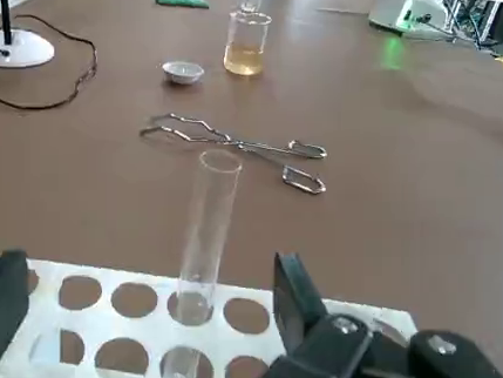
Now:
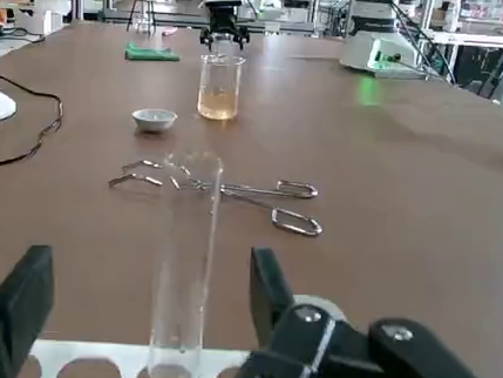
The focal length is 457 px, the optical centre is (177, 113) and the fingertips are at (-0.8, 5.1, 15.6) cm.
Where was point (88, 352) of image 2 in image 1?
[133, 279]
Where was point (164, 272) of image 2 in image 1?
[193, 233]
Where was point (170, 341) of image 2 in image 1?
[194, 277]
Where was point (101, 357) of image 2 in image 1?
[142, 283]
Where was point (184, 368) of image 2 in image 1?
[202, 296]
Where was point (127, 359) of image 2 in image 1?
[161, 286]
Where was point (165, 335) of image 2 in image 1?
[191, 273]
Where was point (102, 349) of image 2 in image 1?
[141, 278]
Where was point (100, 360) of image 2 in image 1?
[141, 285]
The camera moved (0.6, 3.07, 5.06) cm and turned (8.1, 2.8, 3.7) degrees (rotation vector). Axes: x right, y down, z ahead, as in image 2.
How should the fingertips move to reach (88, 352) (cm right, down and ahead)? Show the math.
Match in image 1: (133, 279)
Lens distortion: small
Corrected for the turn = (133, 279) rotated by (-8.1, -2.8, -3.7) degrees = (120, 361)
Shift in x = 120 − 88 = 32 px
Pixels from centre = 120 − 177 = -57 px
Depth = (focal length × move right − pixels from centre × move ahead) / shift = (457 × 0.6 − (-57) × 5.06) / 32 = (274.2 − (-288.42)) / 32 = 562.62 / 32 = 17.6 cm
Right of the camera = (x − centre x) × depth / focal length = (88 − 177) × 17.6 / 457 = -3.4 cm
Down from the camera = (y − centre y) × depth / focal length = (352 − 113) × 17.6 / 457 = 9.2 cm
From the fingertips = (right, down, depth) − fingertips = (-3.4, 9.2, 17.6) − (-0.8, 5.1, 15.6) = (-2.6, 4.1, 2.0) cm
If I closed now, would that point be between the fingertips? no
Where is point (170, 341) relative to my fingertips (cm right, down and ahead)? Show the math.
Match in image 1: (194, 277)
Lens distortion: small, but the parallax is too slight for a reliable depth
Depth ≈ 15.8 cm
Right of the camera = (x − centre x) × depth / focal length = (170 − 177) × 15.8 / 457 = -0.2 cm
Down from the camera = (y − centre y) × depth / focal length = (341 − 113) × 15.8 / 457 = 7.9 cm
From the fingertips = (right, down, depth) − fingertips = (-0.2, 7.9, 15.8) − (-0.8, 5.1, 15.6) = (0.6, 2.8, 0.2) cm
If I closed now, would that point be between the fingertips? no
